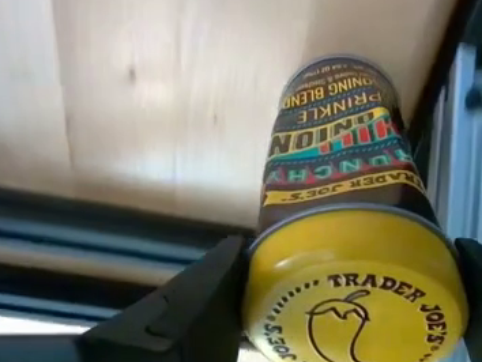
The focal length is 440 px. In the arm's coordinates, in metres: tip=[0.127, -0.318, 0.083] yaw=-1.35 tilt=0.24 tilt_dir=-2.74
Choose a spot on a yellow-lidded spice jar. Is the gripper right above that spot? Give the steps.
Yellow-lidded spice jar: pixel (336, 178)
Going straight down, the gripper lands at: (337, 259)
Offset right in the image: about 0.000 m
Offset up in the image: about 0.019 m
Image right, in the arm's axes = (cos(yaw), sin(yaw)) = (cos(-1.35), sin(-1.35)) = (0.219, -0.976)
Image up, in the arm's axes = (-sin(yaw), cos(yaw)) = (0.976, 0.219)
Move = offset right * image right + offset up * image up = 0.000 * (0.219, -0.976) + 0.019 * (0.976, 0.219) = (0.019, 0.004) m
Goal = tip + move = (0.127, -0.318) + (0.019, 0.004) = (0.146, -0.314) m
Length of the move = sqrt(0.019^2 + 0.004^2) = 0.019 m
Lined up (within 0.02 m)? 0.019 < 0.02, so yes
